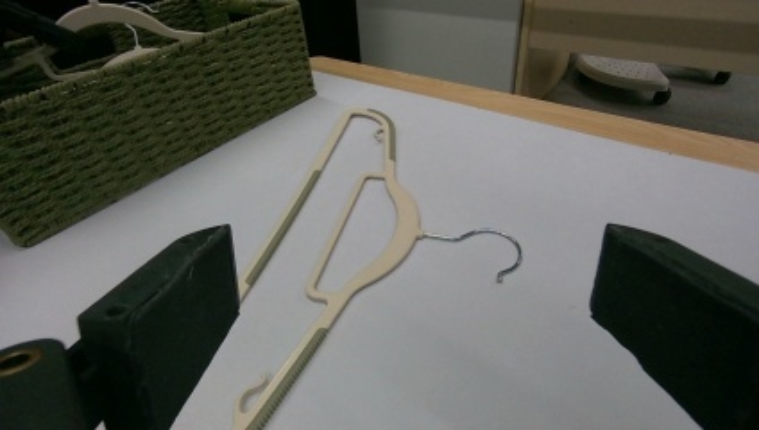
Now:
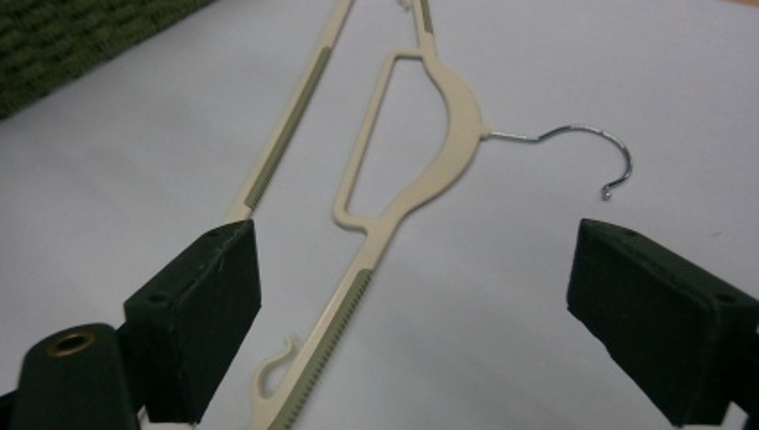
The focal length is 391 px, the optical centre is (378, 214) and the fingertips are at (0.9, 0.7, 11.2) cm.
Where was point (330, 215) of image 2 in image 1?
[303, 291]
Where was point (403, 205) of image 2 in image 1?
[356, 284]
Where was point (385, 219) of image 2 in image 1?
[342, 293]
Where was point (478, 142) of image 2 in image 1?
[415, 240]
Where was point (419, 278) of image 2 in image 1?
[360, 335]
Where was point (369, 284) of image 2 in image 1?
[324, 339]
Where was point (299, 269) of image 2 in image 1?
[277, 328]
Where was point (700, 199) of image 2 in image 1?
[565, 283]
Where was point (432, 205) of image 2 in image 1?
[376, 284]
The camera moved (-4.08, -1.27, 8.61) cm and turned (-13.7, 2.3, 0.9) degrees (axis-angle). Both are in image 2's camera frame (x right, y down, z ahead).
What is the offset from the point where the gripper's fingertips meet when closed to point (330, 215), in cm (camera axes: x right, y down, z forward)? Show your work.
Same point in image 1: (303, 291)
Lens distortion: small
With the camera's turn undone = (303, 291) rotated by (13.7, -2.3, -0.9) degrees = (289, 198)
Shift in x = 289 - 330 = -41 px
Pixels from centre = 289 - 378 = -89 px
Depth = (focal length * move right - pixels from centre * move ahead) / shift = (391 * (-4.08) - (-89) * 8.61) / (-41) = (-1595.28 - (-766.29)) / (-41) = -828.99 / (-41) = 20.2 cm
Right of the camera = (x - centre x) * depth / focal length = (330 - 378) * 20.2 / 391 = -2.5 cm
Down from the camera = (y - centre y) * depth / focal length = (215 - 214) * 20.2 / 391 = 0.1 cm
From the fingertips = (right, down, depth) - fingertips = (-2.5, 0.1, 20.2) - (0.9, 0.7, 11.2) = (-3.4, -0.6, 9.0) cm
Between the fingers? no
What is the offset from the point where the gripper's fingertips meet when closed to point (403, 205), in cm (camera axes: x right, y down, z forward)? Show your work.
Same point in image 1: (356, 284)
Lens distortion: small
With the camera's turn undone = (356, 284) rotated by (13.7, -2.3, -0.9) degrees = (341, 190)
Shift in x = 341 - 403 = -62 px
Pixels from centre = 341 - 378 = -37 px
Depth = (focal length * move right - pixels from centre * move ahead) / shift = (391 * (-4.08) - (-37) * 8.61) / (-62) = (-1595.28 - (-318.57)) / (-62) = -1276.71 / (-62) = 20.6 cm
Right of the camera = (x - centre x) * depth / focal length = (403 - 378) * 20.6 / 391 = 1.3 cm
Down from the camera = (y - centre y) * depth / focal length = (205 - 214) * 20.6 / 391 = -0.5 cm
From the fingertips = (right, down, depth) - fingertips = (1.3, -0.5, 20.6) - (0.9, 0.7, 11.2) = (0.4, -1.2, 9.4) cm
Between the fingers? no
